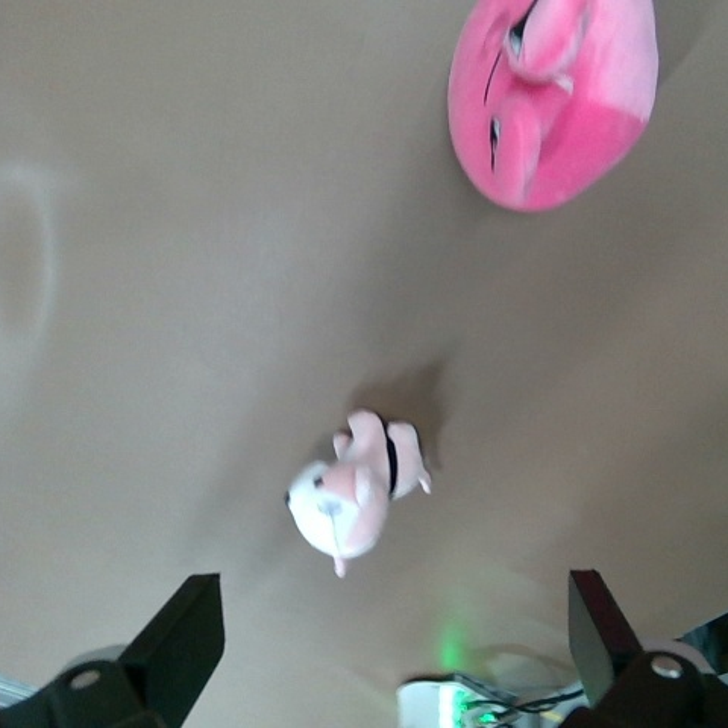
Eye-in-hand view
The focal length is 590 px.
The forward offset of the pink toy located at (554, 76) from the gripper's fingertips along the gripper's axis is 0.213 m.
Aligning the TCP with the pink toy located at (554, 76) requires a shift to the right.
Measured in the wrist cam image, the pink toy located at (554, 76)'s vertical distance from the end effector's aim line is 0.211 m up.
